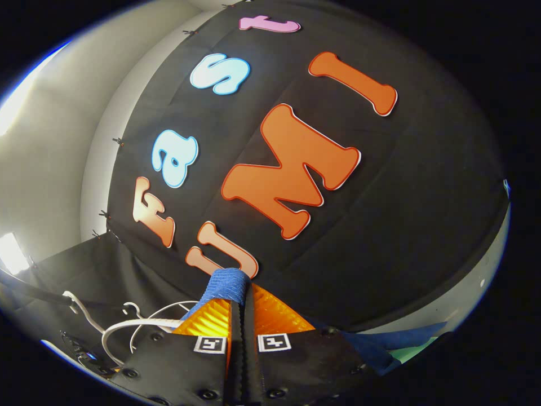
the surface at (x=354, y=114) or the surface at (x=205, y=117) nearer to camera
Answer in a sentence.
In the depth comparison of the surface at (x=354, y=114) and the surface at (x=205, y=117), the closer one is the surface at (x=354, y=114).

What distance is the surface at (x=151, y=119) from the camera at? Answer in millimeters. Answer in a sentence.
The estimated depth of the surface at (x=151, y=119) from the camera is 626 millimetres.

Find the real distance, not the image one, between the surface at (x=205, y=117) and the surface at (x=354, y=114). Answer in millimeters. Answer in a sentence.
The distance separating the surface at (x=205, y=117) and the surface at (x=354, y=114) is roughly 509 millimetres.

